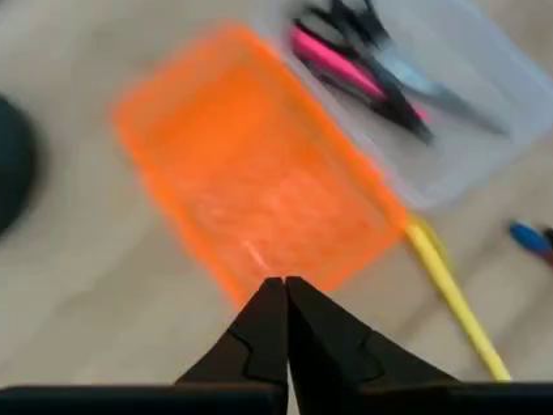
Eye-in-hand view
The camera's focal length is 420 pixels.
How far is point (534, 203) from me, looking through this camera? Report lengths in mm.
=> ~317 millimeters
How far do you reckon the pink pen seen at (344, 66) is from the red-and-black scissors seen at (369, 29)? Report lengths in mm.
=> ~40 millimeters
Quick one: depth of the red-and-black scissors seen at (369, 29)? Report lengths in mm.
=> ~338 millimeters
